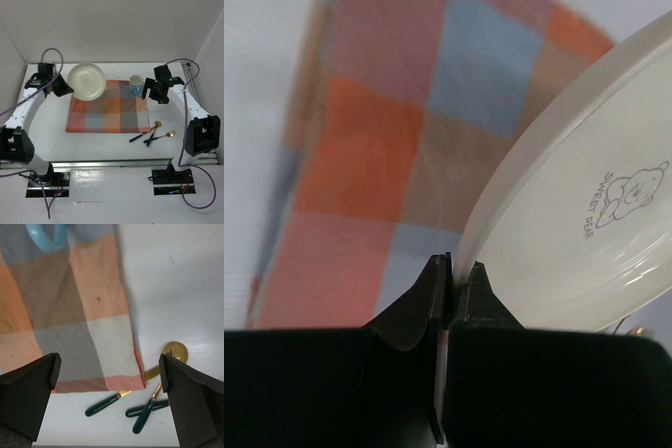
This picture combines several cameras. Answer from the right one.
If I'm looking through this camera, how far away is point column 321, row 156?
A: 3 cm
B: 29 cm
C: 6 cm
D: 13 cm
B
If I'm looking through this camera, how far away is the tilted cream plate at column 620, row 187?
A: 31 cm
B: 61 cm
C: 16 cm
C
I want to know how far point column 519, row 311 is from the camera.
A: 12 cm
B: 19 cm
B
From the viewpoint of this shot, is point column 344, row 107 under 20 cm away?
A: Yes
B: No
B
